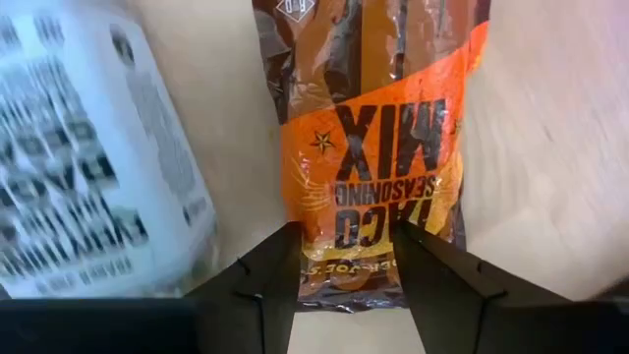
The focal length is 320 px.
For the fingertips to meet the orange-and-brown taco seasoning packet at <378, 168>, what sideways, vertical and forward/back shift is required? A rough figure will do. Spell it out.
seven millimetres right, twenty-seven millimetres up and nine millimetres back
How far do I shift left or right to line up with the white printed packet at <88, 168>? A rough figure will do. Spell it out.
fifty-eight millimetres left
